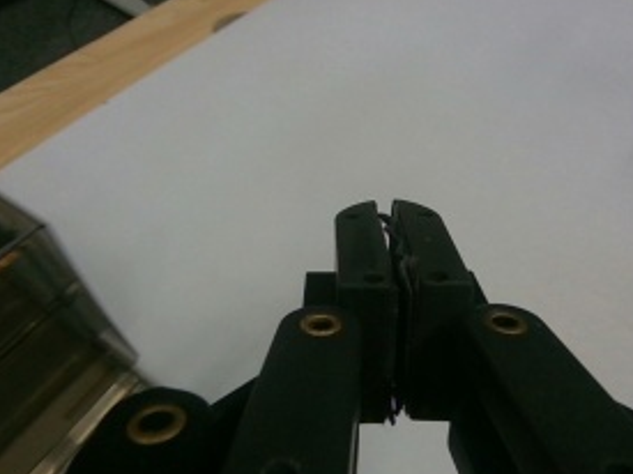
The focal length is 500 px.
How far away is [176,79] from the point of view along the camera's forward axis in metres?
0.368

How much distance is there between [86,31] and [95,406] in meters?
1.667

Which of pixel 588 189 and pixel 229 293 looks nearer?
pixel 229 293

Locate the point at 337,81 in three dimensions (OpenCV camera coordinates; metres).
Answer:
(0.016, -0.115, 0.367)

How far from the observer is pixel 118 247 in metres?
0.281

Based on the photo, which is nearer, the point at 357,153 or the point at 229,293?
the point at 229,293

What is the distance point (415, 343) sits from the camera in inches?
3.14

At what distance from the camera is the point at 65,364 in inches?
8.02

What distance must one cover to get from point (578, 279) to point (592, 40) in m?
0.244

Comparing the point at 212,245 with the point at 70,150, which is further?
the point at 70,150

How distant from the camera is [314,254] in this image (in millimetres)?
278

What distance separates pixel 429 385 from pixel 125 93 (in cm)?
34.1

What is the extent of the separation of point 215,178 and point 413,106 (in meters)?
0.148

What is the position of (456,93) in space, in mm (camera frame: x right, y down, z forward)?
(103, -105, 360)

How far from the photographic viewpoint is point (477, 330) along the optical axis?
7.2 centimetres

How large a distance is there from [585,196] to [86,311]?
11.09 inches

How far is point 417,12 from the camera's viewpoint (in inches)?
16.63

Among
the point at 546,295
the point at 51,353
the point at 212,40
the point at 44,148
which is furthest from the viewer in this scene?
the point at 212,40

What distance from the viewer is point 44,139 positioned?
0.351 meters

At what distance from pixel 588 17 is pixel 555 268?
0.275m

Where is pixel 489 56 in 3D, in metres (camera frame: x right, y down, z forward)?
(0.136, -0.143, 0.386)

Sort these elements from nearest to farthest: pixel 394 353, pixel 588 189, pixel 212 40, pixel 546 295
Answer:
pixel 394 353 < pixel 546 295 < pixel 588 189 < pixel 212 40

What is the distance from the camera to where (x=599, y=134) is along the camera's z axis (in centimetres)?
33.3
